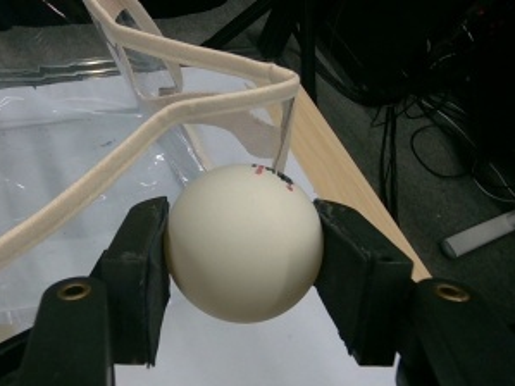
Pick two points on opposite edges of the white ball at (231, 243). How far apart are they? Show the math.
True size: about 3.6 cm
Endpoints: (166, 243), (322, 243)
Size in the image = 322 - 166 = 156 px
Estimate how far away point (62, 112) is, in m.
0.38
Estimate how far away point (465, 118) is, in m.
1.59
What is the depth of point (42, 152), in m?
0.35
